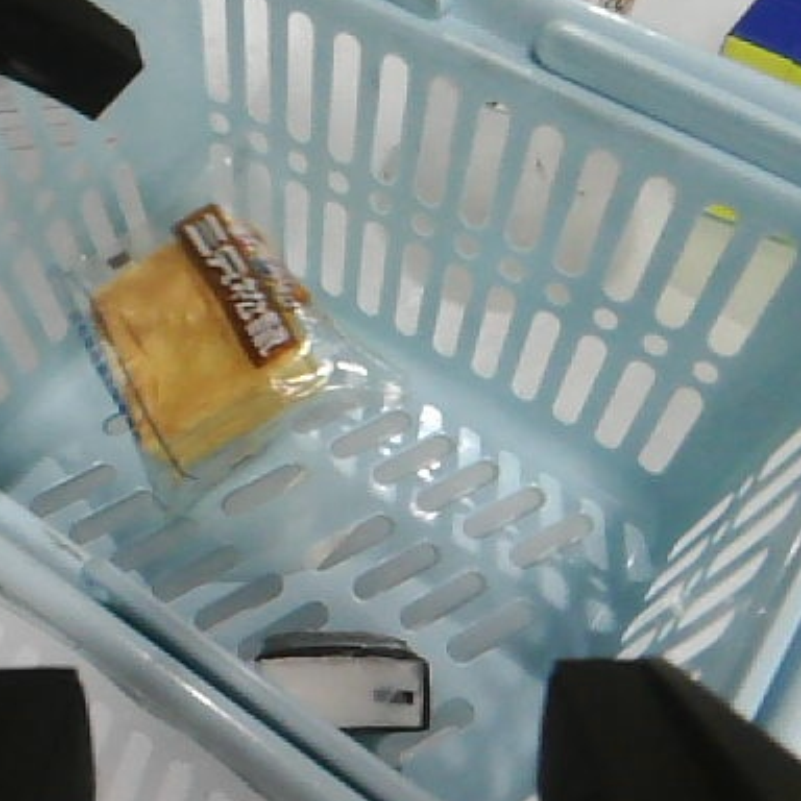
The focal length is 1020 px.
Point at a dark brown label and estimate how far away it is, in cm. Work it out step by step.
Position in the image: (261, 297)
Endpoints: (217, 297), (276, 262)
Size in the image = sqrt((276 - 217)^2 + (297 - 262)^2) = 69 px
True size: about 2.7 cm
Distance = focal length * true size / size in the image = 1020 * 2.7 / 69 = 39.9 cm
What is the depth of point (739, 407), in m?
0.34
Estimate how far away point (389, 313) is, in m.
0.44
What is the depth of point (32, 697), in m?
0.10
